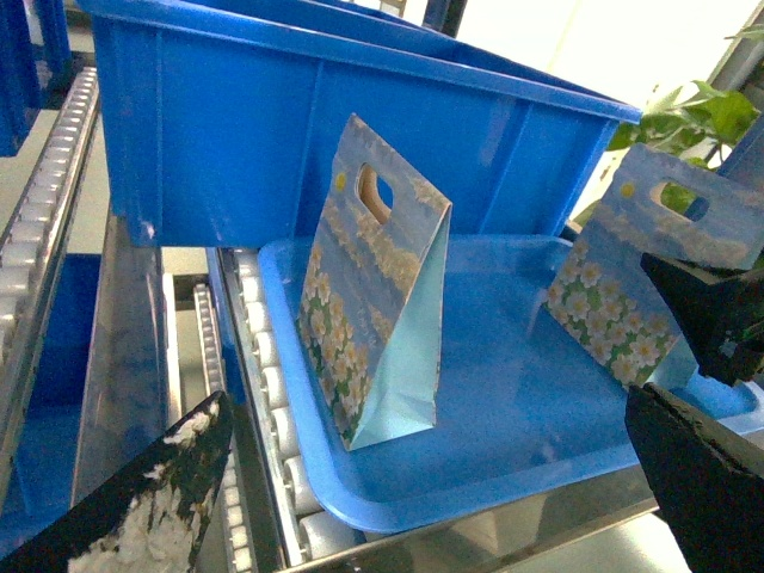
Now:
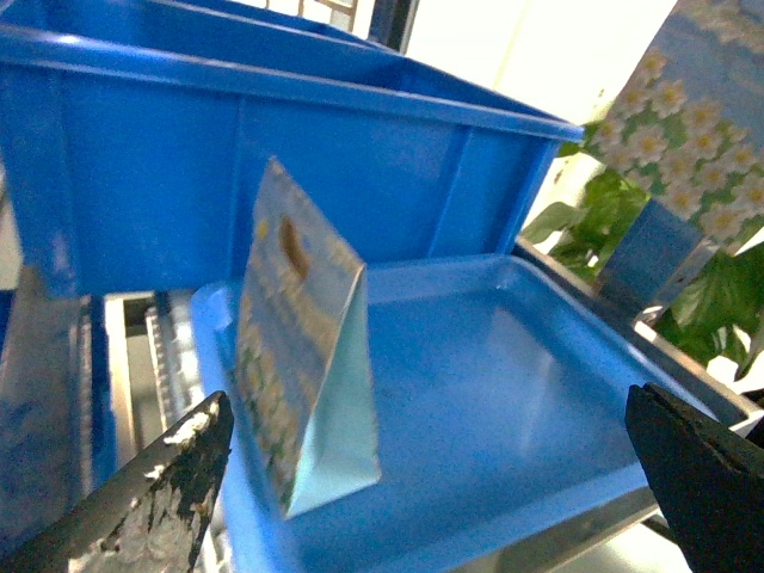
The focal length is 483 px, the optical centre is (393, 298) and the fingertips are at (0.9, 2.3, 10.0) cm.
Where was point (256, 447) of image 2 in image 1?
[320, 387]
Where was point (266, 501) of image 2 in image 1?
[331, 434]
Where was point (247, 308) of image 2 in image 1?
[317, 258]
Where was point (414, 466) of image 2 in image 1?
[466, 417]
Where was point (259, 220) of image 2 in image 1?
[337, 173]
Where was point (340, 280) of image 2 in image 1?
[427, 216]
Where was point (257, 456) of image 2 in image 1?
[321, 395]
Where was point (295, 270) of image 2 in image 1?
[373, 216]
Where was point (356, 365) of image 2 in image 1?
[430, 303]
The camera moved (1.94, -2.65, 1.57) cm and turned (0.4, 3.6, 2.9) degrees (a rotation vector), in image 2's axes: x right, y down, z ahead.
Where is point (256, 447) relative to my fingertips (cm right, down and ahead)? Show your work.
Match in image 1: (320, 387)
Lens distortion: small
Corrected for the turn = (320, 387) rotated by (-0.4, -3.6, -2.9) degrees = (293, 396)
Disparity in y = 396 - 447 = -51 px
Pixels from centre = 396 - 298 = 98 px
Depth = (focal length · move down - pixels from centre · move ahead) / disparity = (483 · (-2.65) - 98 · 1.57) / (-51) = (-1279.95 - 153.86) / (-51) = -1433.81 / (-51) = 28.1 cm
Right of the camera = (x - centre x) · depth / focal length = (256 - 393) · 28.1 / 483 = -8.0 cm
Down from the camera = (y - centre y) · depth / focal length = (447 - 298) · 28.1 / 483 = 8.7 cm
Offset = (right, down, depth) - fingertips = (-8.0, 8.7, 28.1) - (0.9, 2.3, 10.0) = (-8.9, 6.4, 18.1) cm
Would the fingertips close on that exact spot? no
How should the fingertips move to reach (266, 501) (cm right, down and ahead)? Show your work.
Match in image 1: (331, 434)
Lens distortion: small
Corrected for the turn = (331, 434) rotated by (-0.4, -3.6, -2.9) degrees = (307, 443)
Disparity in y = 443 - 501 = -58 px
Pixels from centre = 443 - 298 = 145 px
Depth = (focal length · move down - pixels from centre · move ahead) / disparity = (483 · (-2.65) - 145 · 1.57) / (-58) = (-1279.95 - 227.65) / (-58) = -1507.6 / (-58) = 26.0 cm
Right of the camera = (x - centre x) · depth / focal length = (266 - 393) · 26.0 / 483 = -6.8 cm
Down from the camera = (y - centre y) · depth / focal length = (501 - 298) · 26.0 / 483 = 10.9 cm
Offset = (right, down, depth) - fingertips = (-6.8, 10.9, 26.0) - (0.9, 2.3, 10.0) = (-7.7, 8.6, 16.0) cm
Would the fingertips close on that exact spot? no
